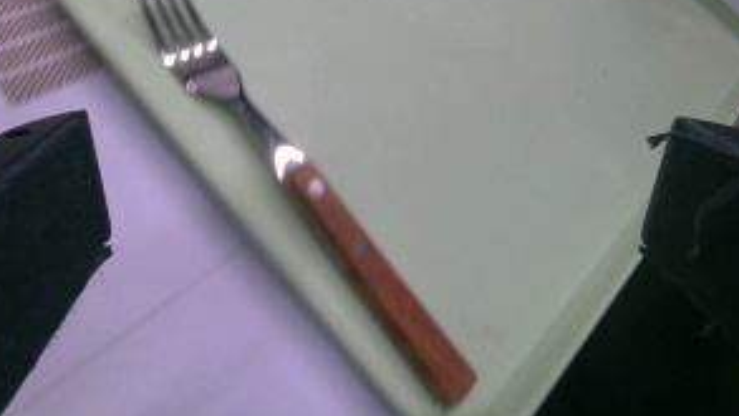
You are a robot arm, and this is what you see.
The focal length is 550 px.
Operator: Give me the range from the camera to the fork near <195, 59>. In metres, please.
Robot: It's roughly 0.225 m from the lens.
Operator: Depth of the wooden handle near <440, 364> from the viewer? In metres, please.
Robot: Looks like 0.187 m.
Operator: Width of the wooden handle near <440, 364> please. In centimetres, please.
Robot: The wooden handle near <440, 364>: about 1.5 cm.
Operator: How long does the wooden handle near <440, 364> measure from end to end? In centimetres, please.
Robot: I make the wooden handle near <440, 364> about 10.1 cm.
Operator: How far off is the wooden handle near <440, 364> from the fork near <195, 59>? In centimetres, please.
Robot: I'd say 15.2 cm.
